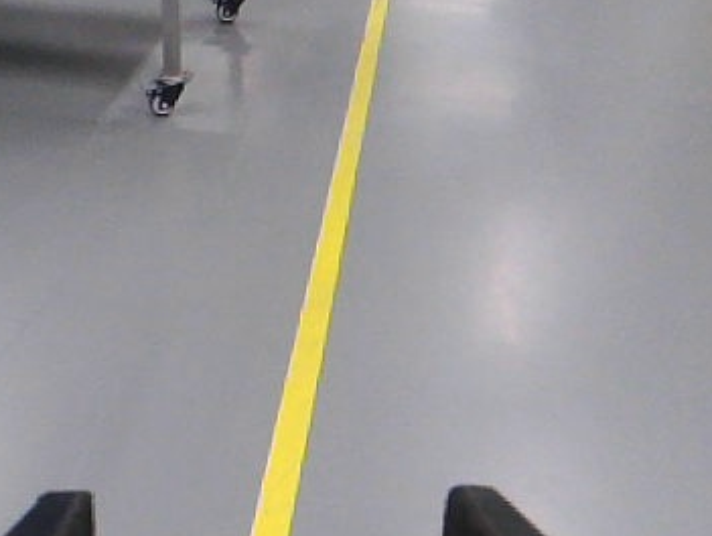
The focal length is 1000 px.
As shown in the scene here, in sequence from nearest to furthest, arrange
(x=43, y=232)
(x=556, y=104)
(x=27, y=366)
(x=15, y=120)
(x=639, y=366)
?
(x=27, y=366) < (x=639, y=366) < (x=43, y=232) < (x=15, y=120) < (x=556, y=104)

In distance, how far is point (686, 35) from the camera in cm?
342.6

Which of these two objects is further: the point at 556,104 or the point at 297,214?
the point at 556,104

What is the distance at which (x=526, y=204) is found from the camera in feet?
7.84

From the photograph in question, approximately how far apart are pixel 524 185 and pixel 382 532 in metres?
1.20

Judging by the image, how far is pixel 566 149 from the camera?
2.65 m

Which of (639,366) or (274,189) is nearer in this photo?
(639,366)

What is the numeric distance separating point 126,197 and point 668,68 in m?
1.77

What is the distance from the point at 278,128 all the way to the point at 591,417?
4.071 ft

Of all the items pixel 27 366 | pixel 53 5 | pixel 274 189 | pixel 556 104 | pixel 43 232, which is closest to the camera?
pixel 27 366

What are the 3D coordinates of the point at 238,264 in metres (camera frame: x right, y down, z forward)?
(-0.246, -0.007, 2.077)

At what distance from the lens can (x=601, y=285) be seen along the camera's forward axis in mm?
2119

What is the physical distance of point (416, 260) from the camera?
2147mm

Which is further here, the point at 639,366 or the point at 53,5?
the point at 53,5

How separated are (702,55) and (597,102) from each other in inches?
22.32

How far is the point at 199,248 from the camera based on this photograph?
211.9 centimetres

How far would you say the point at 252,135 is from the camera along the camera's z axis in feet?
8.55

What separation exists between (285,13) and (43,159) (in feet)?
4.16

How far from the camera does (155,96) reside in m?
2.63

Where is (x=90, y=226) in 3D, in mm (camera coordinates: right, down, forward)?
(-584, -93, 2164)

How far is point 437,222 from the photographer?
7.497ft

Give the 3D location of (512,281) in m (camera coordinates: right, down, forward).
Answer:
(0.321, 0.028, 2.107)

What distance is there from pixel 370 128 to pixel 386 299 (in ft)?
2.60
